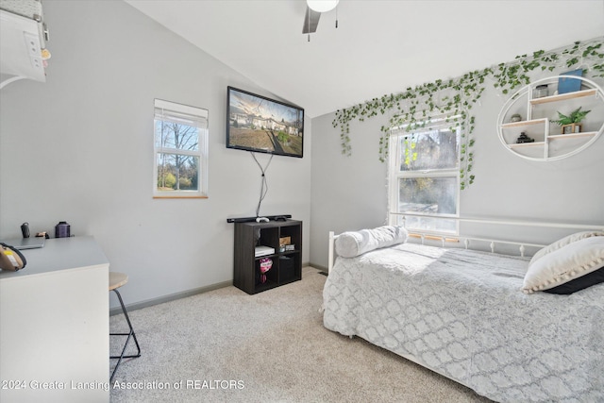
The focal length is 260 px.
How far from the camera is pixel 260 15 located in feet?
7.19

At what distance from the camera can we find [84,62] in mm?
2186

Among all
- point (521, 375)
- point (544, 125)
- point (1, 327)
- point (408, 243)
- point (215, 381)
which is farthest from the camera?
point (408, 243)

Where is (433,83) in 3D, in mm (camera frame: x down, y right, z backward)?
(-1177, 1314, -2570)

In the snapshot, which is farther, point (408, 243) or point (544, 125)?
point (408, 243)

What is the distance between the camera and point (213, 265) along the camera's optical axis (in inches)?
117

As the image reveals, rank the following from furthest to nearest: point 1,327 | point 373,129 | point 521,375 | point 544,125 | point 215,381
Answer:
point 373,129 > point 544,125 > point 215,381 > point 521,375 > point 1,327

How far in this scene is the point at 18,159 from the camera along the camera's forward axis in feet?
6.37

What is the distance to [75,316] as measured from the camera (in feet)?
3.69

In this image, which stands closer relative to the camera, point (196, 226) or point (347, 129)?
point (196, 226)

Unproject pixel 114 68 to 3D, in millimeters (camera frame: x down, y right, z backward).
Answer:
(-1202, -1692, -2326)

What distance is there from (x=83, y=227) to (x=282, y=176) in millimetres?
2195

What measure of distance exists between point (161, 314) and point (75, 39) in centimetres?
247

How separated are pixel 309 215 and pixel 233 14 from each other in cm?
261

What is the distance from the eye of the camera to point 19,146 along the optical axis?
194cm

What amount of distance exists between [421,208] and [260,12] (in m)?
2.43

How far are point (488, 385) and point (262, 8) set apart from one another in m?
2.98

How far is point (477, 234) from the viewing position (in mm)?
2350

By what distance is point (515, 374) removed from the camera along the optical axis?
1.31 metres

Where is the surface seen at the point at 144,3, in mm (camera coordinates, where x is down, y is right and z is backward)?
(-1797, -1425, -2336)

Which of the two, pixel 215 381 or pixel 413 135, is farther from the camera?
pixel 413 135

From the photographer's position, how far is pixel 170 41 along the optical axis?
2.61m

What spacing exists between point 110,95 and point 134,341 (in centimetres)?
208
